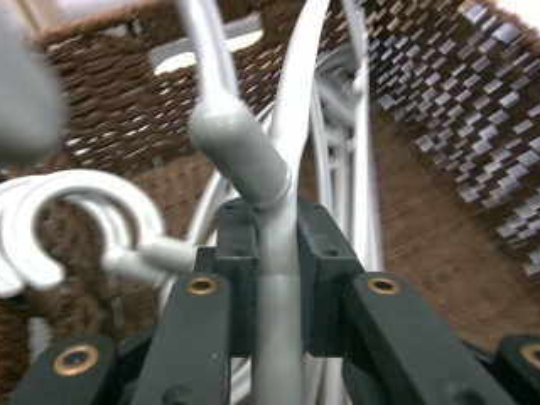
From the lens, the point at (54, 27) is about 7.7 in away.
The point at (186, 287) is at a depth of 2.8 in.
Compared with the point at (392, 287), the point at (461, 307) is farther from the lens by 5.9 in.
